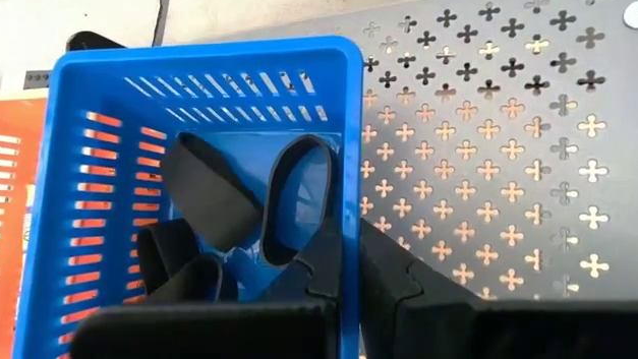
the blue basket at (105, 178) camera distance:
5.2 in
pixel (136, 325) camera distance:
1.4 in
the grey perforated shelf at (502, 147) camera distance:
4.8 in
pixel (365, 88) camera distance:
5.7 in
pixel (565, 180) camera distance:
4.5 in
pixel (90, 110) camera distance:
4.9 in
